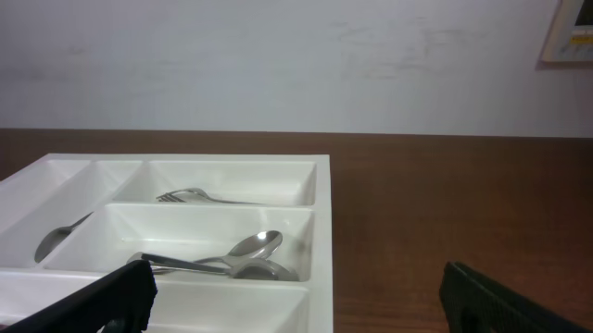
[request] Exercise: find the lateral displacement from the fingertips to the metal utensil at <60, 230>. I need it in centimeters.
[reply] Measured sideways from the fingers, the position of the metal utensil at <60, 230> is 28.0 cm to the left.
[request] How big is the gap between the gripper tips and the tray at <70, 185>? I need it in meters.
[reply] From the end effector fingertips to the tray at <70, 185> it is 0.422 m.
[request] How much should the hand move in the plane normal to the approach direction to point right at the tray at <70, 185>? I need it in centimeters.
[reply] The in-plane displacement from the gripper axis to the tray at <70, 185> amounts to 29.8 cm to the left and 11.7 cm down.
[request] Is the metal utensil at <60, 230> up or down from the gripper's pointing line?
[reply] In gripper coordinates, pointing straight at the metal utensil at <60, 230> requires the gripper to move down.
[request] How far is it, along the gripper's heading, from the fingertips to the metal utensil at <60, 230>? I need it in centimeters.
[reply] Along the tool axis, the metal utensil at <60, 230> sits beyond the tool tip by 21.7 cm.
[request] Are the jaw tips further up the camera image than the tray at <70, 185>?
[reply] No.
